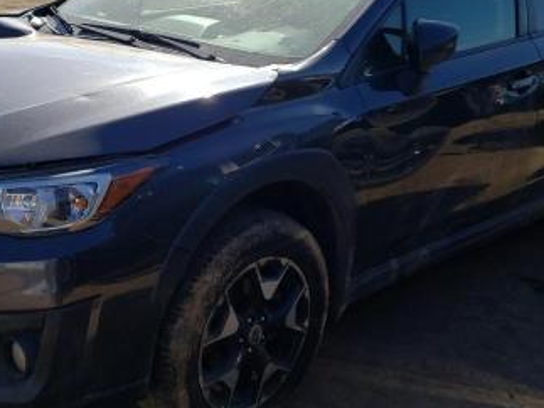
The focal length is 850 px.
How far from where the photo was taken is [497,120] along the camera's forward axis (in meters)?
3.74

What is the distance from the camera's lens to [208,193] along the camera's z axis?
248cm

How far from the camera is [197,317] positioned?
8.36 feet

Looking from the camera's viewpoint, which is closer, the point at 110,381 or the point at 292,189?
the point at 110,381

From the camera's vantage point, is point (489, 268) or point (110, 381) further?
point (489, 268)

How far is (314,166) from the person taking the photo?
2842 millimetres

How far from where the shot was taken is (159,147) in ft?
7.91

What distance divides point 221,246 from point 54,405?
66 centimetres

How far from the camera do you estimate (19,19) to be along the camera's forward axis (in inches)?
145

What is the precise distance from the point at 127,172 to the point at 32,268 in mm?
361

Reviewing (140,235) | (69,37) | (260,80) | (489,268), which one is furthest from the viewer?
(489,268)

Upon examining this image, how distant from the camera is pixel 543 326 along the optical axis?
405 centimetres

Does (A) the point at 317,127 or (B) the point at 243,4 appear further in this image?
(B) the point at 243,4

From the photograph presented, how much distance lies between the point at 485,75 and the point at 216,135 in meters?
1.55

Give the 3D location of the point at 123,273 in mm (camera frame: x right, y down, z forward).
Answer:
(-403, 190, 2314)

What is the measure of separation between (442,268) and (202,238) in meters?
2.37

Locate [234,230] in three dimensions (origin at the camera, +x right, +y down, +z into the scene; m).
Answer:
(-0.12, 0.08, 2.64)

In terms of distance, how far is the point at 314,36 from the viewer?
3124 millimetres

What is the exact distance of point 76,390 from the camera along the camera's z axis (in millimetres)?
2330

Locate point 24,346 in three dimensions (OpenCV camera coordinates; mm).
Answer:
(-661, 380, 2264)

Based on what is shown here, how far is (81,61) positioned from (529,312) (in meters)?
2.47

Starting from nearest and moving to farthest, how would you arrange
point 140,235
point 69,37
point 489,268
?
point 140,235 < point 69,37 < point 489,268

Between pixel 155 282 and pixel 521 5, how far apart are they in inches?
96.8
